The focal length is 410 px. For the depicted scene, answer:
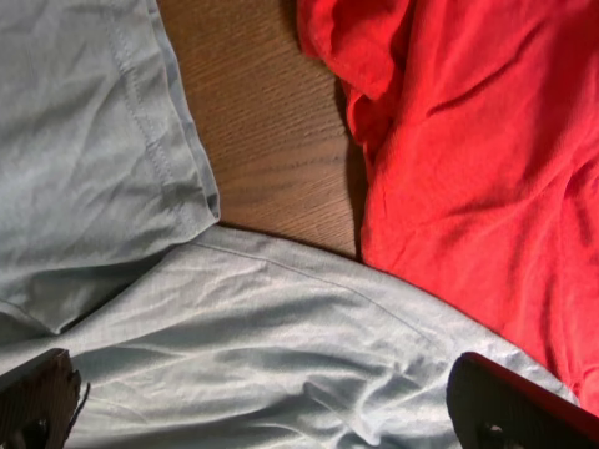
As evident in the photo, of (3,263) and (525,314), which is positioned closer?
(3,263)

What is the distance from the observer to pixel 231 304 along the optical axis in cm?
24.3

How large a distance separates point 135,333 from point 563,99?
0.266 metres

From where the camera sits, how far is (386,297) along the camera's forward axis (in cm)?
26.1

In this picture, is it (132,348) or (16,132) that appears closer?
(16,132)

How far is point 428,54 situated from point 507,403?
0.154 metres

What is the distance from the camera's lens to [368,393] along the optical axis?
0.961ft

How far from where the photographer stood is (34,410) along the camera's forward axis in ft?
0.242

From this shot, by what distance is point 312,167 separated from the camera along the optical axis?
223 millimetres

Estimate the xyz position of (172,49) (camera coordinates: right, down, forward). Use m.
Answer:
(-0.060, -0.082, 0.184)

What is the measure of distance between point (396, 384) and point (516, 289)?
4.09 inches

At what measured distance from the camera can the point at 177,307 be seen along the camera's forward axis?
0.236 metres

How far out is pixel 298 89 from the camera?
205 mm

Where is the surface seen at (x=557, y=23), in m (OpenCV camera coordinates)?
(0.124, -0.098, 0.206)

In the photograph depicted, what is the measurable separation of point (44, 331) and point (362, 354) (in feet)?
0.662

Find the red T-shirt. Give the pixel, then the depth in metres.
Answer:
(491, 164), 0.234 metres

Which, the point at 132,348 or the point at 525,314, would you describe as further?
the point at 525,314

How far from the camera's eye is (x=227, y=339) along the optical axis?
251 mm
